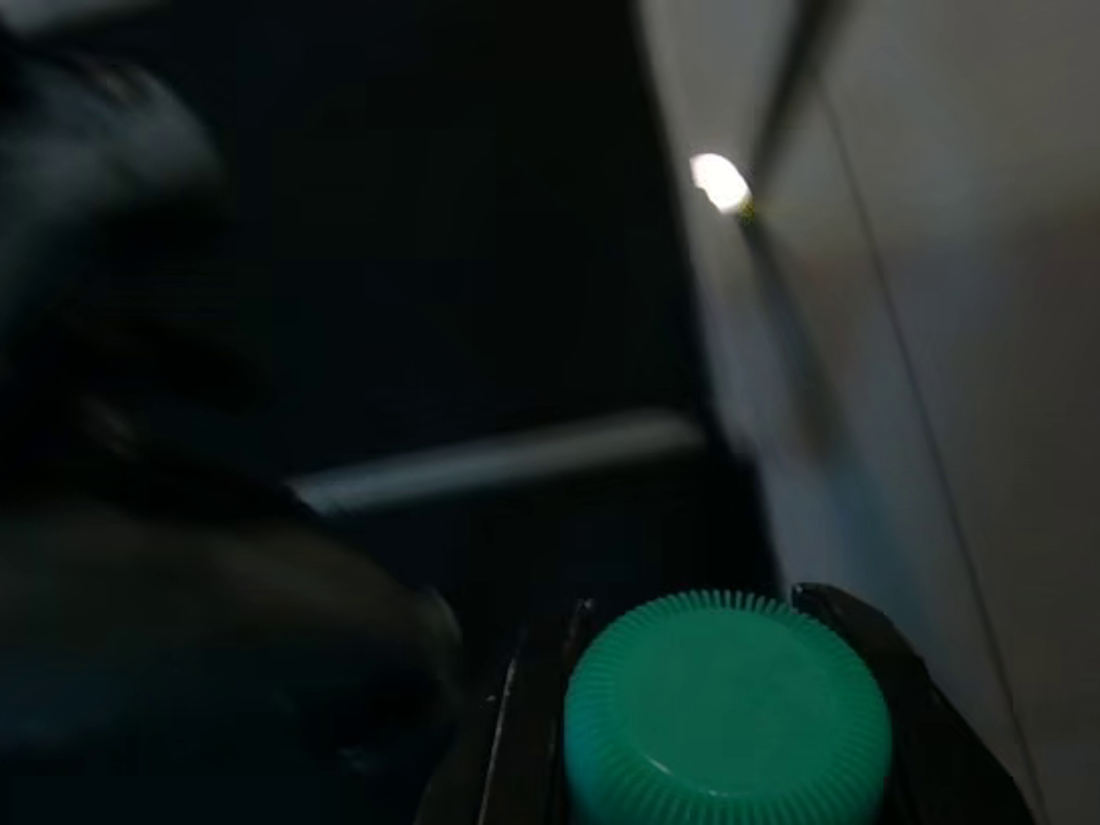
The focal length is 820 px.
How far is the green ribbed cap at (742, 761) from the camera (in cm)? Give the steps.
Physical size ≈ 2.7 cm
Edge pixels: (567, 761), (888, 761)
Size in pixels = 888 - 567 = 321 px
Distance from the camera = focal length * physical size / size in pixels = 820 * 2.7 / 321 = 6.9 cm
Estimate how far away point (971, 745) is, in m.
0.074
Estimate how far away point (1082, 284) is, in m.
0.852
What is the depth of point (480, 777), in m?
0.075
